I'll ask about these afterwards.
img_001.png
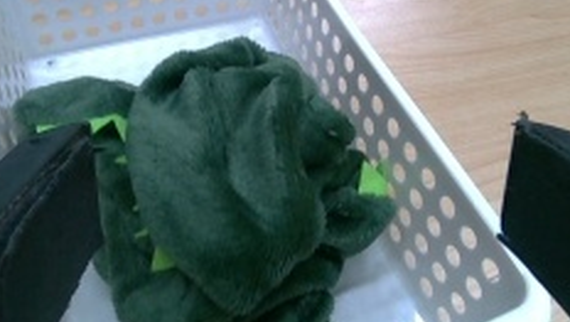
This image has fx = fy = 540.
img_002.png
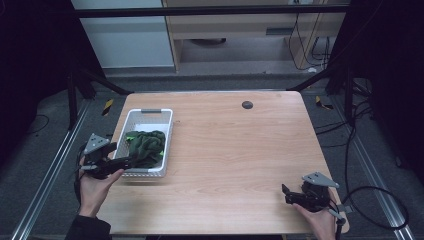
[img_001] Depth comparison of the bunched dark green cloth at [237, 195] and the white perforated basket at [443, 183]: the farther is the white perforated basket.
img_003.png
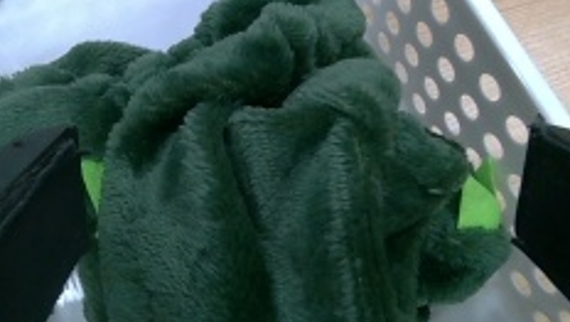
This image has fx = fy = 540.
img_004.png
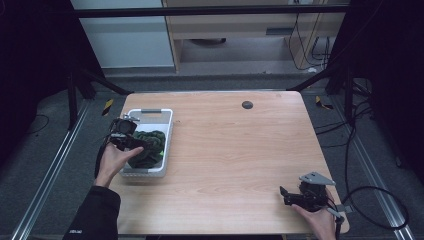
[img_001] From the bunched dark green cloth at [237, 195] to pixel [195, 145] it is 0.8 in.
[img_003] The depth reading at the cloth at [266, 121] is 4.4 in.
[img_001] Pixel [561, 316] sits 10.4 in from the camera.
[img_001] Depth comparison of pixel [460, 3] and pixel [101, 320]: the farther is pixel [460, 3].
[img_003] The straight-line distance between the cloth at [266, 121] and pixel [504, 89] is 3.0 in.
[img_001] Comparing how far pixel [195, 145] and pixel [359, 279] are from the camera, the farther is pixel [359, 279].
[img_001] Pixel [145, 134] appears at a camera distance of 7.2 in.
